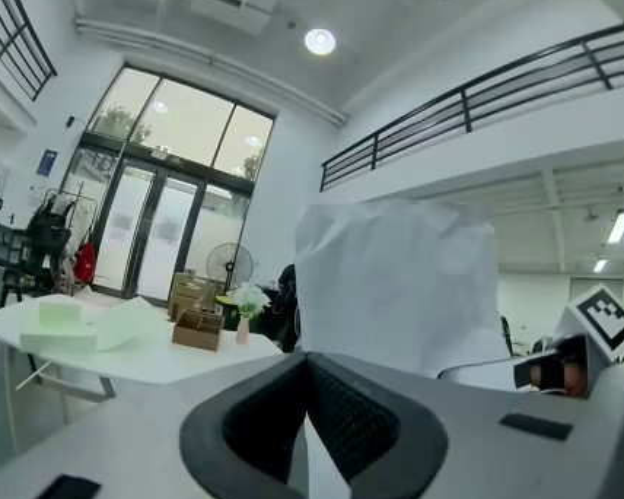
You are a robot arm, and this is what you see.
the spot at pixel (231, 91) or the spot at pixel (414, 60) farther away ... the spot at pixel (231, 91)
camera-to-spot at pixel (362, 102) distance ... 14 feet
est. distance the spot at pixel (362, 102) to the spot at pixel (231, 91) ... 9 feet
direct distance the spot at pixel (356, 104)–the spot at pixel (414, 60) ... 5 feet
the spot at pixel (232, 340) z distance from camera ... 3 feet
